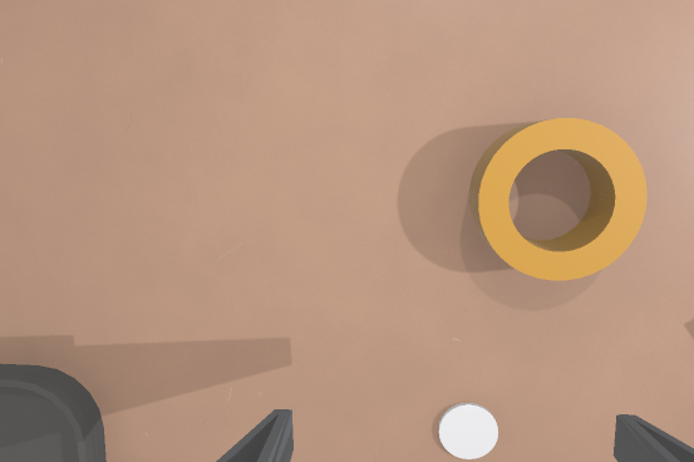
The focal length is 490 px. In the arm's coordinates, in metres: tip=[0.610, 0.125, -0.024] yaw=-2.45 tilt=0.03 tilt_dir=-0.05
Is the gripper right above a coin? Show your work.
Coin: at (468, 431)
Where the gripper would land: (428, 323)
Gap right in the picture: about 0.015 m
Gap up in the picture: about -0.041 m
Picture right, in the arm's axes = (cos(yaw), sin(yaw)) = (cos(-2.45), sin(-2.45)) = (-0.770, -0.638)
Picture up, in the arm's axes = (-sin(yaw), cos(yaw)) = (0.638, -0.770)
Move = gap right * picture right + gap up * picture up = 0.015 * (-0.770, -0.638) + (-0.041) * (0.638, -0.770) = (-0.038, 0.022) m
Target = tip + move = (0.610, 0.125) + (-0.038, 0.022) = (0.572, 0.147) m
Length of the move = sqrt((-0.038)^2 + 0.022^2) = 0.044 m
Lined up (within 0.02 m)? 0.044 >= 0.02, so no
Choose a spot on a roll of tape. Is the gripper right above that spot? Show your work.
Roll of tape: at (603, 212)
Where the gripper would land: (428, 323)
Gap right in the picture: about 0.054 m
Gap up in the picture: about 0.043 m
Picture right, in the arm's axes = (cos(yaw), sin(yaw)) = (cos(-2.45), sin(-2.45)) = (-0.770, -0.638)
Picture up, in the arm's axes = (-sin(yaw), cos(yaw)) = (0.638, -0.770)
Move = gap right * picture right + gap up * picture up = 0.054 * (-0.770, -0.638) + 0.043 * (0.638, -0.770) = (-0.014, -0.068) m
Target = tip + move = (0.610, 0.125) + (-0.014, -0.068) = (0.596, 0.057) m
Length of the move = sqrt((-0.014)^2 + (-0.068)^2) = 0.069 m
Lined up (within 0.02 m)? 0.069 >= 0.02, so no
